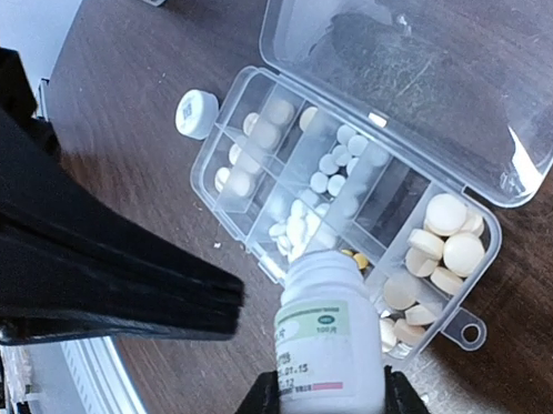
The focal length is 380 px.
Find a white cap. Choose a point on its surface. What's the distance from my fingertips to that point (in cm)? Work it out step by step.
Where the fingertips would meet: at (332, 388), depth ≈ 9.2 cm
White cap: at (199, 107), depth ≈ 18.8 cm
Forward = object depth − fingertip depth = 18.8 − 9.2 = 9.6 cm
Right of the fingertips ≈ -6.9 cm
Down from the fingertips ≈ -9.7 cm
Distance = √(forward² + right² + down²) = √(9.6² + (-6.9)² + (-9.7)²) = 15.3 cm
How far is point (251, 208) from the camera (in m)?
0.172
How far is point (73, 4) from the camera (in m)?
0.456
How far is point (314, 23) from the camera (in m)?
0.164
